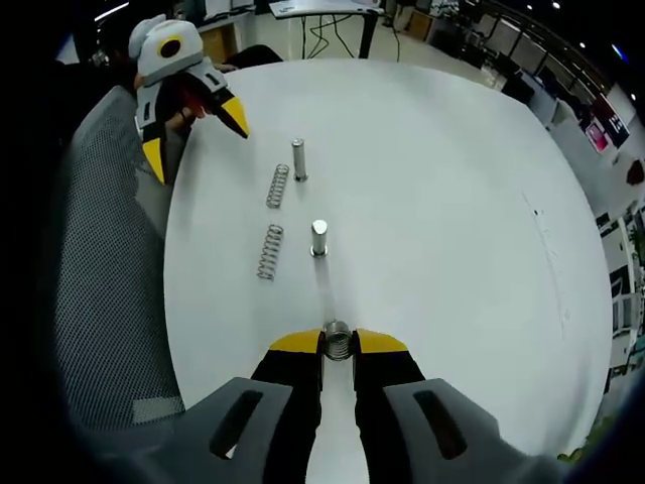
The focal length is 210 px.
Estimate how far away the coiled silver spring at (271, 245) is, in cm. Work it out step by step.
Real size ≈ 5.8 cm
Edges: (264, 279), (276, 224)
Size in pixels = sqrt((276 - 264)^2 + (279 - 224)^2) = 56 px
Distance = focal length * real size / size in pixels = 210 * 5.8 / 56 = 21.8 cm
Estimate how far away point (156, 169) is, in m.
0.142
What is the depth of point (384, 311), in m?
0.194
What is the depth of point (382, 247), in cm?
21.8
